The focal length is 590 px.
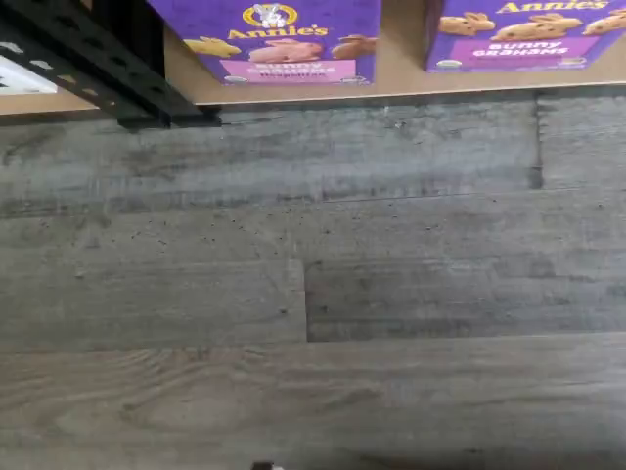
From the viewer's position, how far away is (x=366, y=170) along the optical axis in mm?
602

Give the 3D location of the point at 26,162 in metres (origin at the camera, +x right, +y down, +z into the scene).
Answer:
(-0.315, -0.089, 0.635)

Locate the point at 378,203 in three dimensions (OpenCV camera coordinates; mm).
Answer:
(58, -43, 599)

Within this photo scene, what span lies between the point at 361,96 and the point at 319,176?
102 mm

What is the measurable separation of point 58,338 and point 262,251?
235 mm

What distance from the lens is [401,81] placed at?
53.1cm

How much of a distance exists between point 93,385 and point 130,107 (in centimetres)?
29.0

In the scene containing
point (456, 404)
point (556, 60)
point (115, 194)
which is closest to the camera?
point (556, 60)

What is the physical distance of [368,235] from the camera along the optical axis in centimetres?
59.9

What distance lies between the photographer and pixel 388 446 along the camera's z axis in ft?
1.938

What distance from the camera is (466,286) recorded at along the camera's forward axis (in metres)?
0.588

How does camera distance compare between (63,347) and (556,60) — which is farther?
(63,347)

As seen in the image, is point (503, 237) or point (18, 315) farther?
point (18, 315)

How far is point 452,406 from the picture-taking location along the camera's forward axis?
58.6 cm

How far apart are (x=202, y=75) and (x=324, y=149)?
0.461ft

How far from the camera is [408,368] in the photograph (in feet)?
1.939

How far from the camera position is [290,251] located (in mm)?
606

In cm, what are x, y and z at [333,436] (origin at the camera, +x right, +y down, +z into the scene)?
(1.2, 19.2, 59.6)

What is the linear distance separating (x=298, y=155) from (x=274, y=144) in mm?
28

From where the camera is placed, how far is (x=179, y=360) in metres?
0.614

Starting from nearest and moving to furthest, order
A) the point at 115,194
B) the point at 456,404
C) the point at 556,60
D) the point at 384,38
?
the point at 556,60
the point at 384,38
the point at 456,404
the point at 115,194

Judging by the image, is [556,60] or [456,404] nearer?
[556,60]

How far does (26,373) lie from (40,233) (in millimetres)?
148
